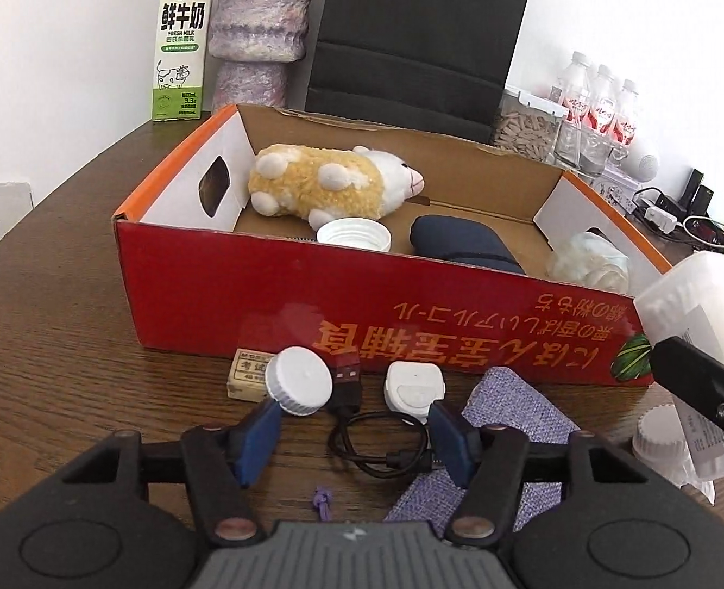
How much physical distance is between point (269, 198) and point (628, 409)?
286mm

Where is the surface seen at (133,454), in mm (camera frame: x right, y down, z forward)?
(-53, 36, 77)

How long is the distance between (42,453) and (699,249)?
3.003 ft

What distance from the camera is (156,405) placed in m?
0.158

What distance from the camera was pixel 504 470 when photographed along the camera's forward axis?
0.077 metres

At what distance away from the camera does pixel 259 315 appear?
167 mm

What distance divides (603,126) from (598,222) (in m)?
0.399

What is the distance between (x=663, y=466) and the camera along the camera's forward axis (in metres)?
0.160

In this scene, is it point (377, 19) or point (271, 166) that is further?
point (377, 19)

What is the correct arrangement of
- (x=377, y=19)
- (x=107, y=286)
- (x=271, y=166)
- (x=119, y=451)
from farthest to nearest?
(x=377, y=19) → (x=271, y=166) → (x=107, y=286) → (x=119, y=451)

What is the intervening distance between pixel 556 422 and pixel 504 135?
48.1 centimetres

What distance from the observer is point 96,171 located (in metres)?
0.338

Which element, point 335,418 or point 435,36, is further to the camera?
point 435,36

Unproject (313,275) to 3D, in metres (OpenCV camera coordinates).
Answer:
(-0.019, -0.007, 0.155)

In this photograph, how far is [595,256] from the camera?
246 millimetres

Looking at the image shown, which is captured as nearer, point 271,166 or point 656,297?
point 656,297

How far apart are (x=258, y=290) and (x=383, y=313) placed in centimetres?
5.3

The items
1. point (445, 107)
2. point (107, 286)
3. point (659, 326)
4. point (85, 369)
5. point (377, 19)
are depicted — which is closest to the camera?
point (659, 326)

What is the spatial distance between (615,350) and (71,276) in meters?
0.334

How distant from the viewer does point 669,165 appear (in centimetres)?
64.9

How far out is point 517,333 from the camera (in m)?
0.182

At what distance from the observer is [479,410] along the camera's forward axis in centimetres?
15.7

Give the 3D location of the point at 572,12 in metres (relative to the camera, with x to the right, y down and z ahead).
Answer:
(0.352, -0.474, 0.488)
